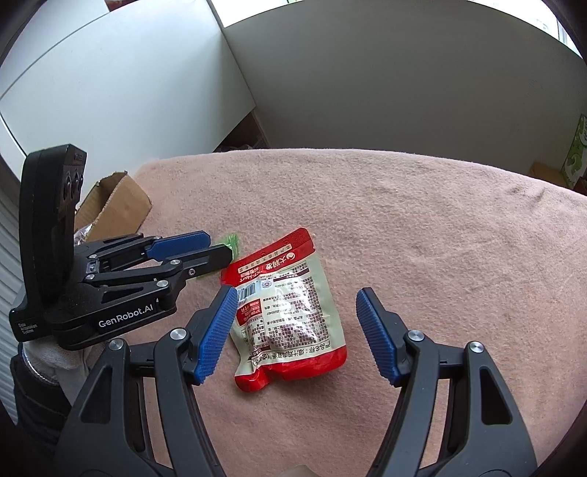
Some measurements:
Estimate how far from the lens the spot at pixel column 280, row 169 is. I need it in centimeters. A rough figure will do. 23 centimeters.
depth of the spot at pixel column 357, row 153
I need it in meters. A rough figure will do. 0.20 meters.
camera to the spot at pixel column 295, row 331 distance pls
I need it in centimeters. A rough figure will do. 12 centimeters.
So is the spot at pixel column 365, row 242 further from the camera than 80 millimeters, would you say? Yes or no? Yes.
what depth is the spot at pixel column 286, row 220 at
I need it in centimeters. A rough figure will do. 18 centimeters.
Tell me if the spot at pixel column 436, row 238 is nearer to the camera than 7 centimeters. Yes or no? No.
